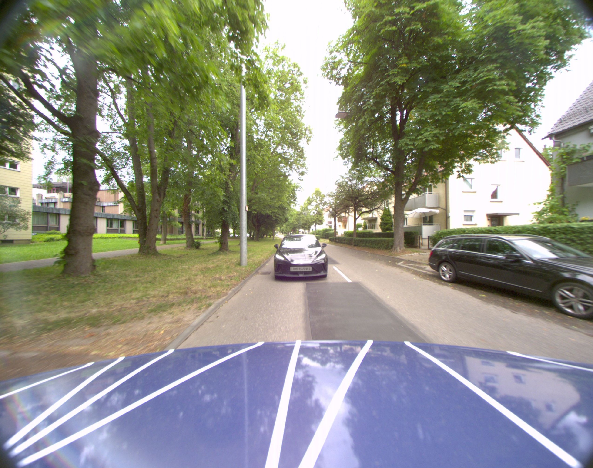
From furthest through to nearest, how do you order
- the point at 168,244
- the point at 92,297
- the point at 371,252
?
the point at 168,244
the point at 371,252
the point at 92,297

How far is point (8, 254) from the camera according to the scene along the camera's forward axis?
44.1ft

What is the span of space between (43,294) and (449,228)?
78.3ft

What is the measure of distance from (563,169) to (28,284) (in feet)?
74.3

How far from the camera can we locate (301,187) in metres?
37.8

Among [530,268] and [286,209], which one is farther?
[286,209]

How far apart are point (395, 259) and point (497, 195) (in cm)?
1593

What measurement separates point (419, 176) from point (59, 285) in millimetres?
16321

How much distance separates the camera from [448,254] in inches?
252

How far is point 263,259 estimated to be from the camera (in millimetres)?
12034

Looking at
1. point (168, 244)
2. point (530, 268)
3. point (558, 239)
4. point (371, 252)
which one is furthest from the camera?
point (168, 244)

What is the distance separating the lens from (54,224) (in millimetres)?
28132

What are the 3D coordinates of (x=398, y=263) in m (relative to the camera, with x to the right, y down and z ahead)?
(5.54, 1.61, 11.37)

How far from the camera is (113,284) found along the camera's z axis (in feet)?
21.5

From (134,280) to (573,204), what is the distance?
65.9 ft

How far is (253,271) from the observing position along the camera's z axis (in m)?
8.78

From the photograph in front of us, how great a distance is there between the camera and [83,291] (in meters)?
5.54

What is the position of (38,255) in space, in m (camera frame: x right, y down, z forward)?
(-16.51, 1.36, 13.82)

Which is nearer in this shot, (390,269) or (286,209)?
(390,269)

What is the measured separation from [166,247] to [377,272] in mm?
21120

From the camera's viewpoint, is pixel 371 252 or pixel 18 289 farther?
pixel 371 252

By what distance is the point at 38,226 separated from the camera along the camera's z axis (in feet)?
86.7

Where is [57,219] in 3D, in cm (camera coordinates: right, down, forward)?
(-3155, -193, 2844)
